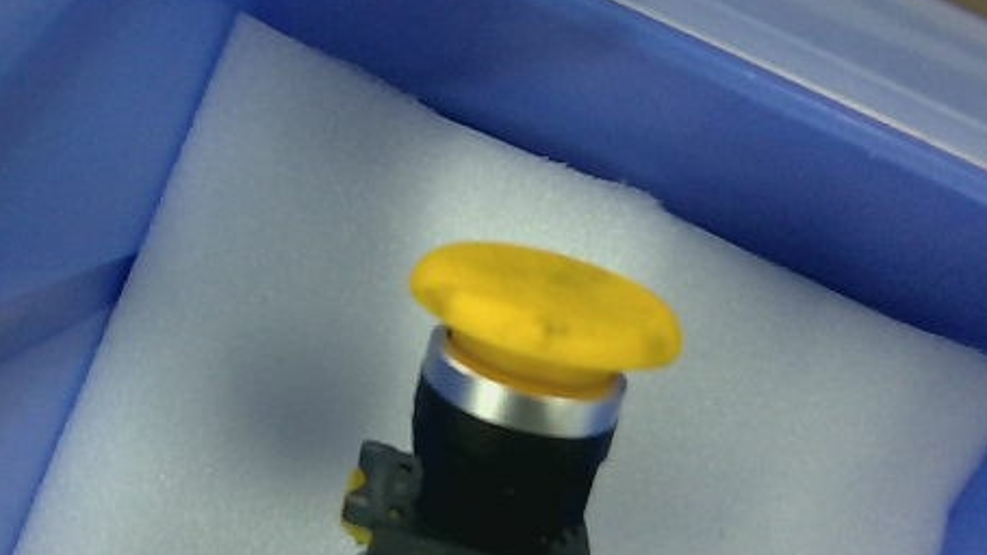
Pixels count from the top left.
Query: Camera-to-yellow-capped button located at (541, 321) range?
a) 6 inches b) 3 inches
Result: a)
